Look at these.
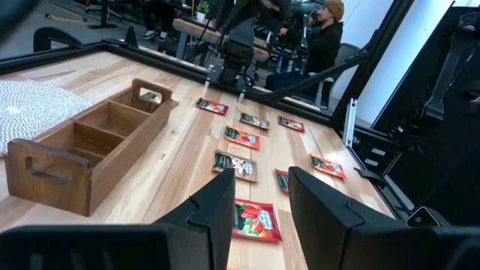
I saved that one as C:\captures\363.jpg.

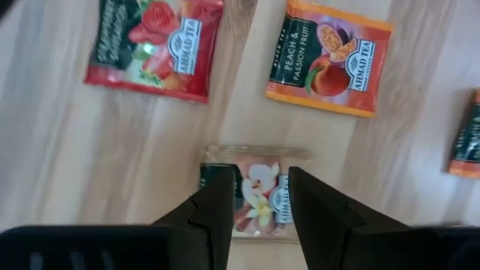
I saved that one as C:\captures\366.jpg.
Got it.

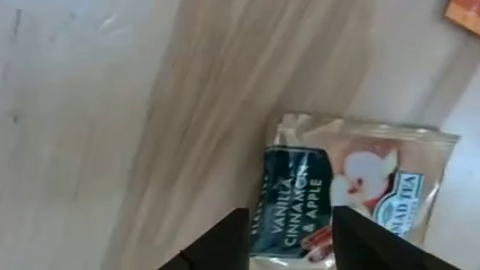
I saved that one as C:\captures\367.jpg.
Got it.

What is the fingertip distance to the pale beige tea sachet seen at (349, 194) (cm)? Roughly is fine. around 4 cm
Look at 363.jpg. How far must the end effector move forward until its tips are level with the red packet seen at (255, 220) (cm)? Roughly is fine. around 16 cm
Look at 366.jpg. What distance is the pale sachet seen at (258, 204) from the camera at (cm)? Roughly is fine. around 17 cm
